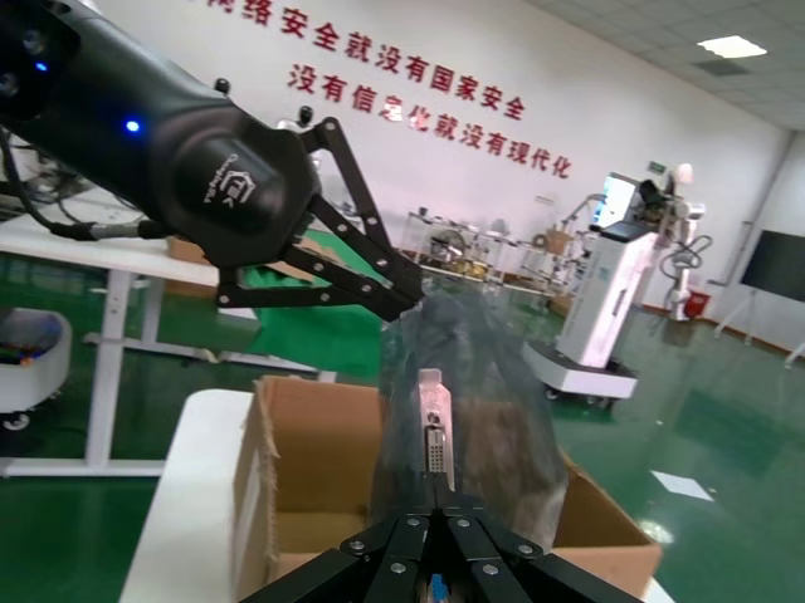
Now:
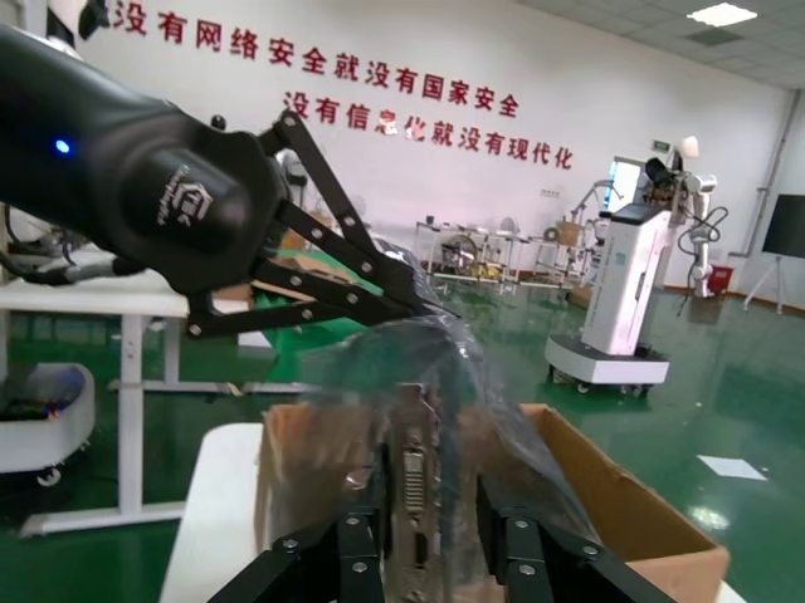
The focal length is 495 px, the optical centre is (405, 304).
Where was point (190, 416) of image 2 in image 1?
[163, 377]
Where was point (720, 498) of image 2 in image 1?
[667, 512]
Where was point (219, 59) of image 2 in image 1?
[230, 21]
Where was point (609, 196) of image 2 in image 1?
[600, 210]
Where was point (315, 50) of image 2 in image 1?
[328, 26]
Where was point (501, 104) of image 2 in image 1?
[507, 106]
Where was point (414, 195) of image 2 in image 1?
[411, 185]
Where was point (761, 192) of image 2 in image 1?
[746, 226]
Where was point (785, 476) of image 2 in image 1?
[730, 499]
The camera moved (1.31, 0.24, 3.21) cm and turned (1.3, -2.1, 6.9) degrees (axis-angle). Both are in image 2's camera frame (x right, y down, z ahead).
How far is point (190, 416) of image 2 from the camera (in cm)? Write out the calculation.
Same point in image 1: (163, 377)
Lens distortion: small
Corrected for the turn = (163, 377) rotated by (-1.3, 2.1, -6.9) degrees = (195, 414)
Shift in x = 195 - 190 = 5 px, too small to triangulate
Depth ~ 217.8 cm
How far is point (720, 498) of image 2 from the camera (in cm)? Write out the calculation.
Same point in image 1: (667, 512)
Lens distortion: small
Corrected for the turn = (667, 512) rotated by (-1.3, 2.1, -6.9) degrees = (718, 495)
Shift in y = 495 - 498 = -3 px, too small to triangulate
Depth ~ 213.4 cm
